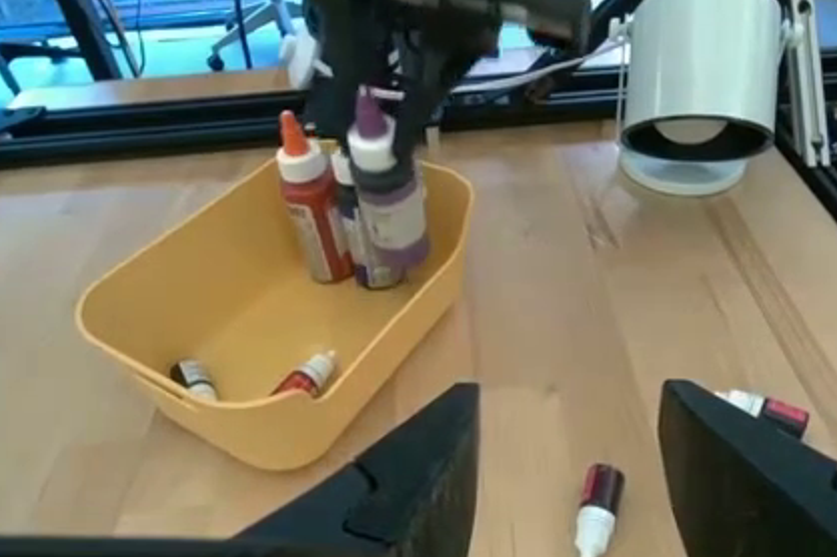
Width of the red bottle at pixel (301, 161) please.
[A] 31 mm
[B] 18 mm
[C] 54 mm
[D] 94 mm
A

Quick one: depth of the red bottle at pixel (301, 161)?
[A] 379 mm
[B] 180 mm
A

